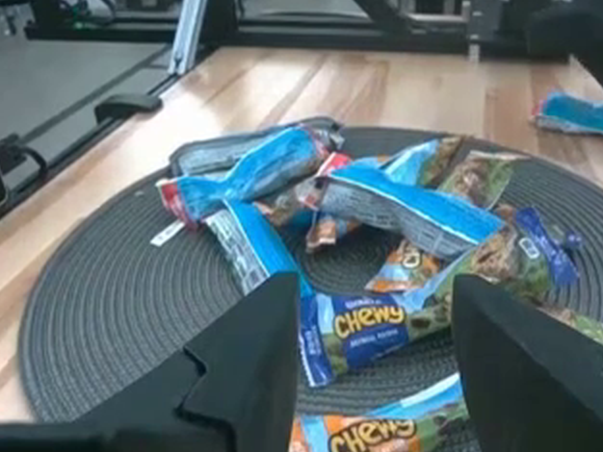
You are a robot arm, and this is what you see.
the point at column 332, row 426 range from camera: 25.1 cm
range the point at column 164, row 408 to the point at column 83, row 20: 89.9 cm
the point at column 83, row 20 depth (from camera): 85.8 cm
